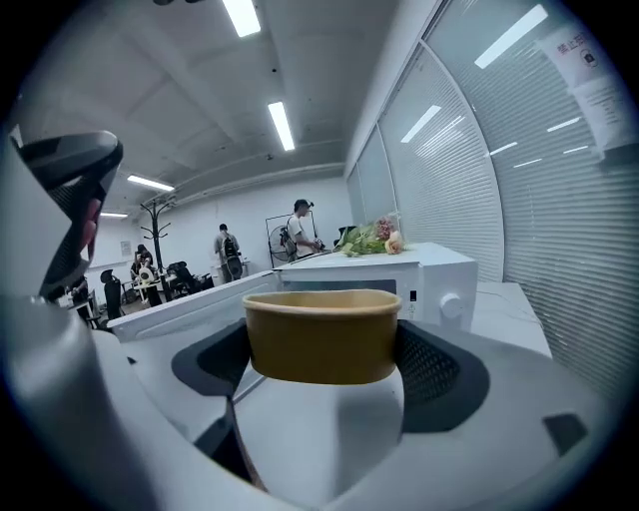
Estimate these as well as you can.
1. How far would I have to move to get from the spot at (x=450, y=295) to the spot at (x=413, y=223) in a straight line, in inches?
57.8in
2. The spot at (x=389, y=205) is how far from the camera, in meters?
1.862m
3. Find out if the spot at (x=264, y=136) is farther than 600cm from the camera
nope
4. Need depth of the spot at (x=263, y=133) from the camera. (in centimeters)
313.5cm
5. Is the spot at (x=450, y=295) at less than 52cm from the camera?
yep
